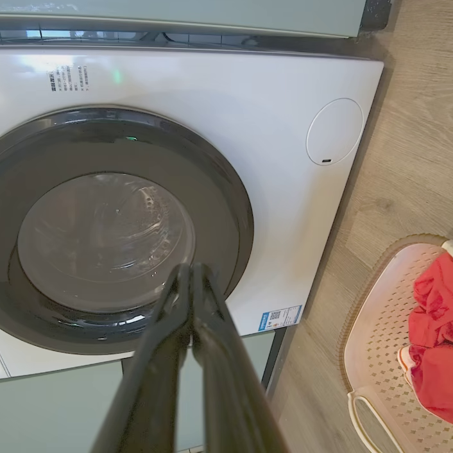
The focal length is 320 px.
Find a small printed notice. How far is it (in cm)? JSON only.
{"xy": [276, 319], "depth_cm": 78.6}
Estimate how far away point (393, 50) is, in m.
0.529
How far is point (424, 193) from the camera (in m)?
0.492
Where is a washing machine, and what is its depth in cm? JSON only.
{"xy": [43, 171], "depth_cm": 44.8}
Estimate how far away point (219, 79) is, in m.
0.466
